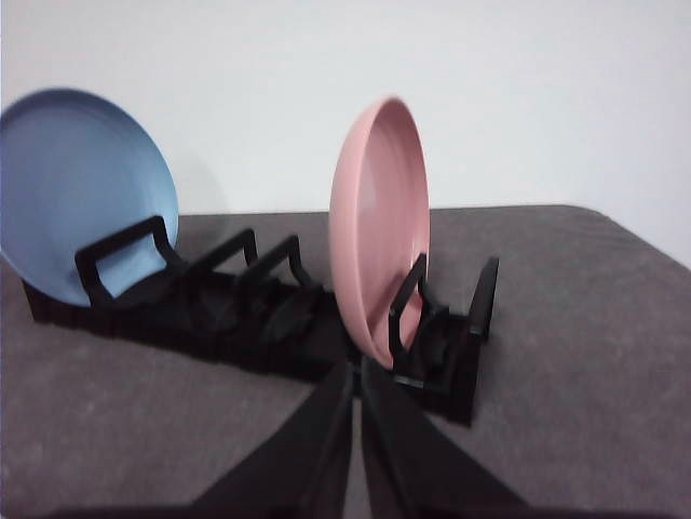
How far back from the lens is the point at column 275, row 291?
0.482 m
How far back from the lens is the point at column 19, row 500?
0.281 m
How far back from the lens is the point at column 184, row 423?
0.339 m
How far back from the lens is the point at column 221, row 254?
0.425 m
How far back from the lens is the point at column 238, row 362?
0.393 m
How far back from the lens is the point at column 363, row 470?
0.303 m
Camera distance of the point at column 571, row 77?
0.700 m
